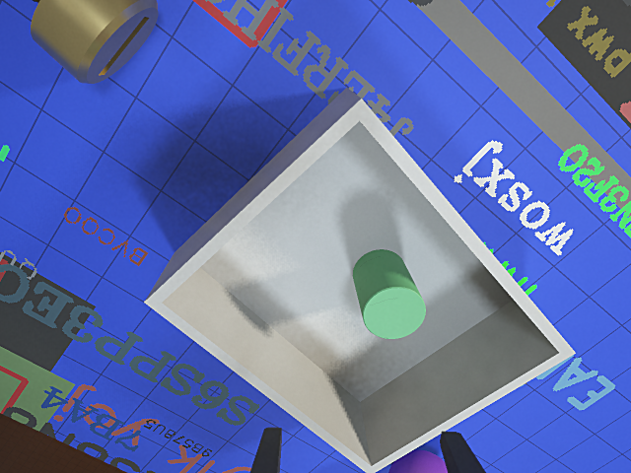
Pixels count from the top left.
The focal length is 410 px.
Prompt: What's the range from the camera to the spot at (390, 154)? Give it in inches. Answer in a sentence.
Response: The estimated depth of the spot at (390, 154) from the camera is 5.3 inches.

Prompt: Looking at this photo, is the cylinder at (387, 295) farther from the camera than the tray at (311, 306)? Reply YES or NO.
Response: NO

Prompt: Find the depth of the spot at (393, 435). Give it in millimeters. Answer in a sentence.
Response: The range from the camera to the spot at (393, 435) is 199 millimeters.

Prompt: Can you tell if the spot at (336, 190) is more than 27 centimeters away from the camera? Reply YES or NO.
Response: NO

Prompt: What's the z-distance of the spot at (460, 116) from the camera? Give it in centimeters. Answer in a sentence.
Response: Along the camera's viewing axis, the spot at (460, 116) is 17.1 centimeters out.

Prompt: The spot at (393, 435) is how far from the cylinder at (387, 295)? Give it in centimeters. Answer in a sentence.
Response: Going straight from the cylinder at (387, 295) to the spot at (393, 435) covers 8.1 centimeters.

